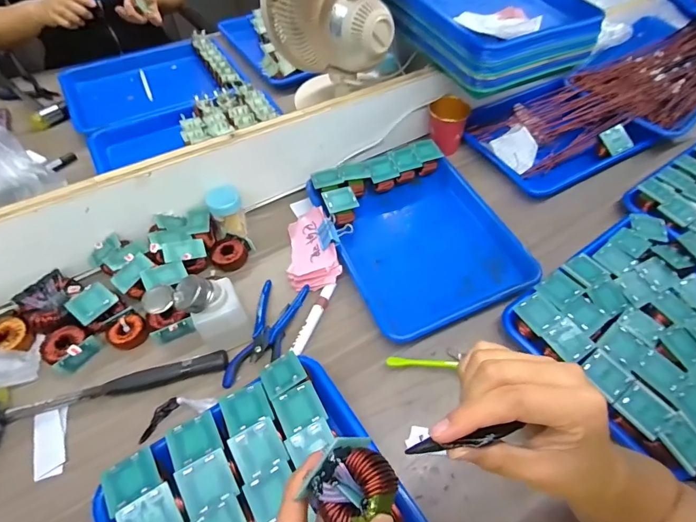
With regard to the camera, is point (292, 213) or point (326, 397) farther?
point (292, 213)

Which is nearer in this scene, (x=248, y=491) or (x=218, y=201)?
(x=248, y=491)

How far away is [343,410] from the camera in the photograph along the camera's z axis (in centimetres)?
44.3

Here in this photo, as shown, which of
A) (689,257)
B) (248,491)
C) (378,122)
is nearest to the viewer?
(248,491)

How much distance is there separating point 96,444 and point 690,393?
65.7 cm

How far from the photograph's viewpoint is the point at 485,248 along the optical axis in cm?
59.6

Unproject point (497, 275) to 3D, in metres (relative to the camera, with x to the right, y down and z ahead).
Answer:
(0.222, 0.021, 0.569)

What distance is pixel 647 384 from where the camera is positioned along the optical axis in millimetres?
417

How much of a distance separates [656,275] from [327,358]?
1.489ft

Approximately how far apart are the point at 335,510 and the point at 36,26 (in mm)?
1143

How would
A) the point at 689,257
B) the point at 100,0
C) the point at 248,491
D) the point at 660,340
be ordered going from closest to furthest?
1. the point at 248,491
2. the point at 660,340
3. the point at 689,257
4. the point at 100,0

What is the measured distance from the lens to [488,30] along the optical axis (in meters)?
0.600

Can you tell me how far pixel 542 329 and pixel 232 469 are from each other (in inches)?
14.70

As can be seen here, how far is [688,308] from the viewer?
474 millimetres

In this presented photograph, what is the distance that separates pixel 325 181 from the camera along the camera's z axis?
2.052 feet

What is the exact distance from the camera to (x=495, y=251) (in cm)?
58.5

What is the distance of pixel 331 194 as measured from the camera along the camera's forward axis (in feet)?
2.005

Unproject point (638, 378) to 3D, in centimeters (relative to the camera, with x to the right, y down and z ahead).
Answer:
(32.8, 13.2, 42.0)

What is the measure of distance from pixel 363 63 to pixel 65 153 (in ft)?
1.852

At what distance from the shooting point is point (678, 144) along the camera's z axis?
0.755 metres

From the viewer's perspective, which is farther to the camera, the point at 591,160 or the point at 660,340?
the point at 591,160

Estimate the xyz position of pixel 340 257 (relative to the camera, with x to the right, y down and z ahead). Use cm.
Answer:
(-0.8, -0.5, 56.7)

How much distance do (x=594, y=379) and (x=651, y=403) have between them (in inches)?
2.35
